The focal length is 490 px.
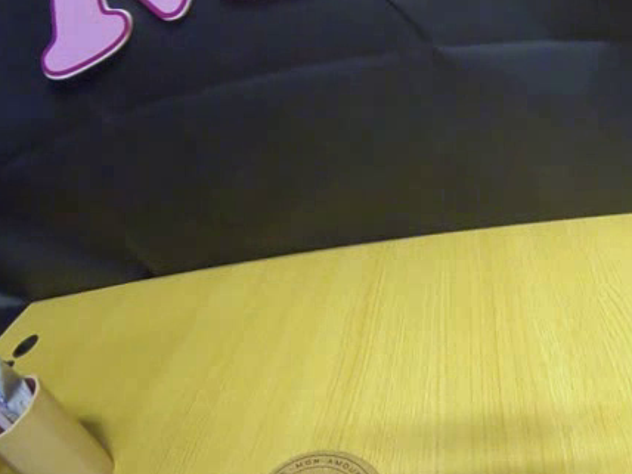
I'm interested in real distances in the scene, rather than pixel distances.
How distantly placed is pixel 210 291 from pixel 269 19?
349mm

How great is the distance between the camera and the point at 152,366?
46.6 centimetres

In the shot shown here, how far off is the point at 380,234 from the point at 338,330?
6.31 inches

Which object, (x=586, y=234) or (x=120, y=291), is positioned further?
(x=120, y=291)

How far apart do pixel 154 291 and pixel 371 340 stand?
1.157ft

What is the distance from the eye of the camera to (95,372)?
0.488 metres

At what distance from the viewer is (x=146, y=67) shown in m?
0.437

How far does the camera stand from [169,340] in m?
0.501

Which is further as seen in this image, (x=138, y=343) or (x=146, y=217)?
(x=146, y=217)

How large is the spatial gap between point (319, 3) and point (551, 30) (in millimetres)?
204

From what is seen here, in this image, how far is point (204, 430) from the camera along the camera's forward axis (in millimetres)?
358

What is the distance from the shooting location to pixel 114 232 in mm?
605

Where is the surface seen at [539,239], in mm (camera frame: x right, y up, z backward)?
(226, 1, -447)

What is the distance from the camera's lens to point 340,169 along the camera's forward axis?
0.489 meters

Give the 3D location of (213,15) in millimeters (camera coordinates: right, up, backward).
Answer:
(-114, 232, -395)

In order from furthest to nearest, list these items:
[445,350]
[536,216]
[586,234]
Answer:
[536,216] > [586,234] > [445,350]

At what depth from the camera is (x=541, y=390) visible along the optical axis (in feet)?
0.899

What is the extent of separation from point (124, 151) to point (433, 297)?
389 mm

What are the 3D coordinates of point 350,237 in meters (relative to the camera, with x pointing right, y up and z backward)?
(0.039, 0.000, -0.546)

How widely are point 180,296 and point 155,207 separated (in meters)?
0.126

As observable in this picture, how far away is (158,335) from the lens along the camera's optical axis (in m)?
0.516

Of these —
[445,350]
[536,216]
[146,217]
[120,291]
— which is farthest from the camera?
[120,291]

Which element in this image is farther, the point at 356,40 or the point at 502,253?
the point at 502,253
